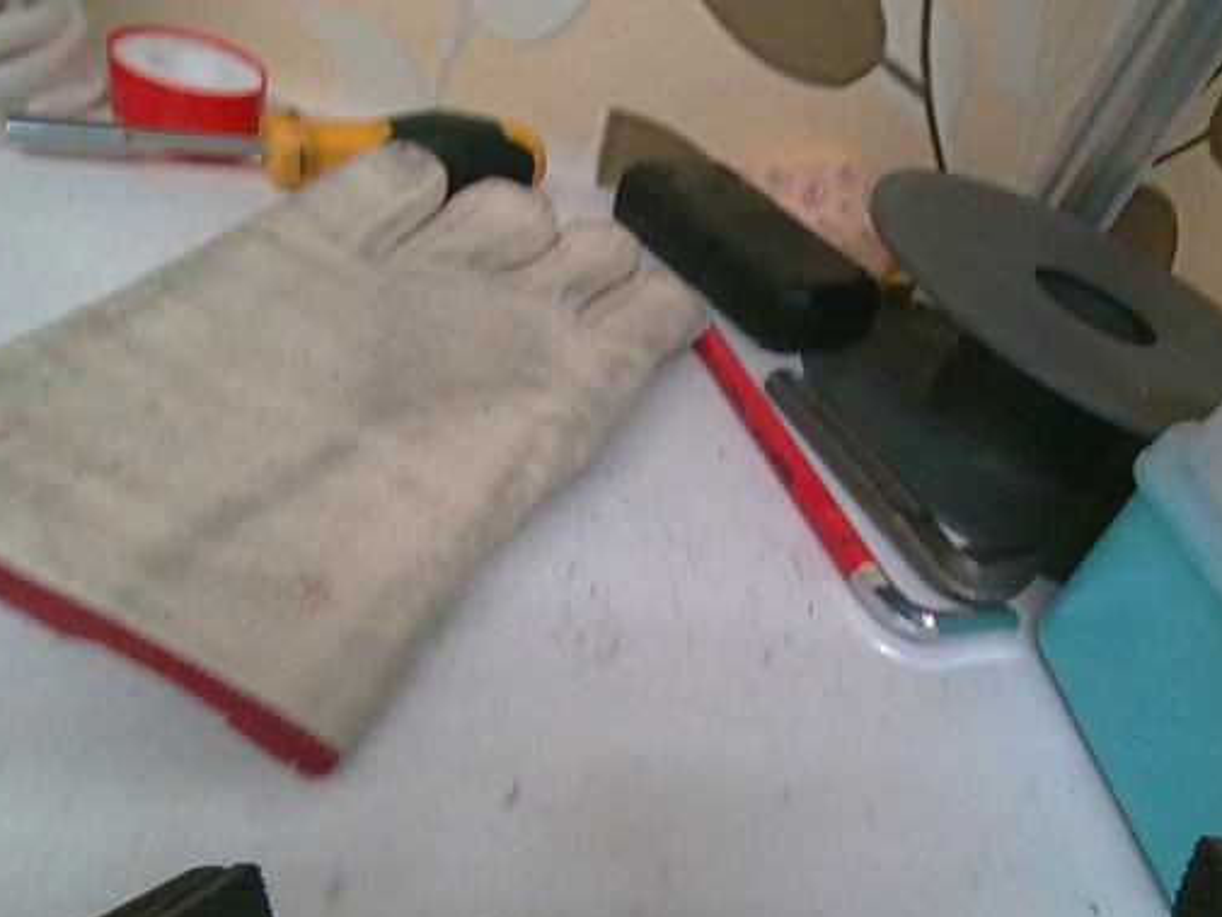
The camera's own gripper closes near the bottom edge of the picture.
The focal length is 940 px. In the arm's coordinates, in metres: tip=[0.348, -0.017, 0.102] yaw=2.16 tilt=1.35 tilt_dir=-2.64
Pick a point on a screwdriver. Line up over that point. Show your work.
Screwdriver: pixel (296, 146)
Spot straight below the gripper: below the image
Offset right in the image ≈ -0.136 m
Offset up in the image ≈ 0.295 m
Image right, in the arm's axes = (cos(yaw), sin(yaw)) = (cos(2.16), sin(2.16)) = (-0.556, 0.831)
Image up, in the arm's axes = (-sin(yaw), cos(yaw)) = (-0.831, -0.556)
Move = offset right × image right + offset up × image up = -0.136 × (-0.556, 0.831) + 0.295 × (-0.831, -0.556) = (-0.170, -0.277) m
Target = tip + move = (0.348, -0.017) + (-0.170, -0.277) = (0.178, -0.294) m
Distance to move = √((-0.170)² + (-0.277)²) = 0.325 m
Lined up to begin with (within 0.02 m)? 0.325 ≥ 0.02, so no
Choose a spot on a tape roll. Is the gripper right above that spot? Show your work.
Tape roll: pixel (177, 78)
Spot straight below the gripper: below the image
Offset right in the image ≈ -0.182 m
Offset up in the image ≈ 0.309 m
Image right, in the arm's axes = (cos(yaw), sin(yaw)) = (cos(2.16), sin(2.16)) = (-0.556, 0.831)
Image up, in the arm's axes = (-sin(yaw), cos(yaw)) = (-0.831, -0.556)
Move = offset right × image right + offset up × image up = -0.182 × (-0.556, 0.831) + 0.309 × (-0.831, -0.556) = (-0.156, -0.323) m
Target = tip + move = (0.348, -0.017) + (-0.156, -0.323) = (0.192, -0.340) m
Distance to move = √((-0.156)² + (-0.323)²) = 0.359 m
Lined up (within 0.02 m)? 0.359 ≥ 0.02, so no
